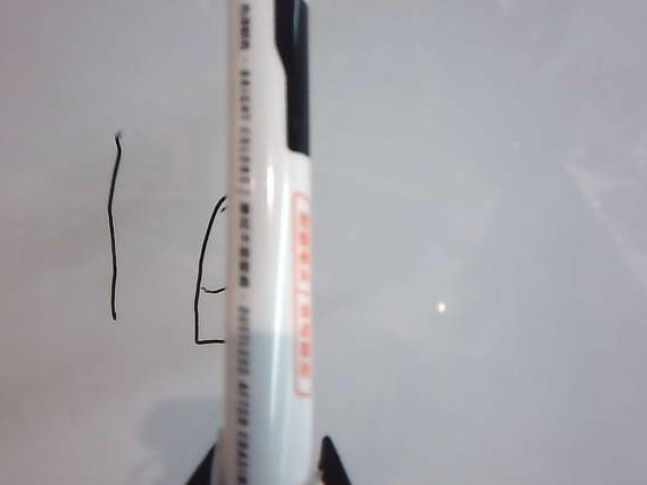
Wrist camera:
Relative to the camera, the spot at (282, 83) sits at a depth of 8.8 cm.
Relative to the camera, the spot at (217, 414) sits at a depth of 37.6 cm.
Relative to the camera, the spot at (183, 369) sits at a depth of 36.6 cm.
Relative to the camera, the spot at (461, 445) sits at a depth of 33.5 cm.
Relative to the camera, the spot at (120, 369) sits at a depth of 38.2 cm.
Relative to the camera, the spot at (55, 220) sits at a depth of 33.8 cm.
